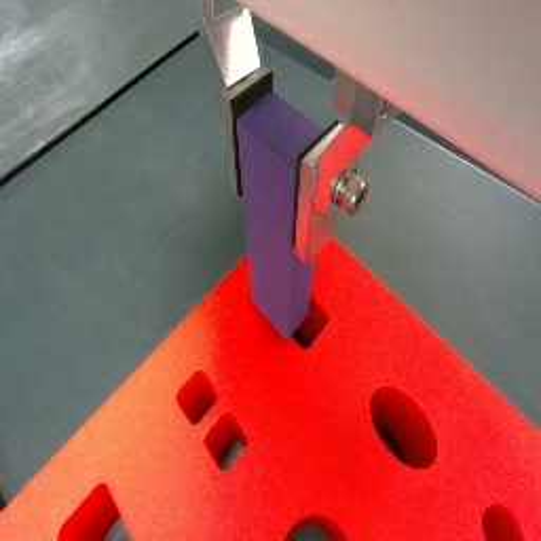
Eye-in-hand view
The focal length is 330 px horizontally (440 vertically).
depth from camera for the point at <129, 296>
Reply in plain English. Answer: Measured from the camera, the point at <129, 296> is 27.1 centimeters away.
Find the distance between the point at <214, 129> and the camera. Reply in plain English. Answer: The photo places the point at <214, 129> at a depth of 35.7 centimeters.
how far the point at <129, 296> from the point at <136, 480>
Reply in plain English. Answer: A straight line from the point at <129, 296> to the point at <136, 480> would be 13.1 centimeters long.
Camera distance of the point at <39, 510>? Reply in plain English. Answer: The estimated depth of the point at <39, 510> from the camera is 16.2 centimeters.
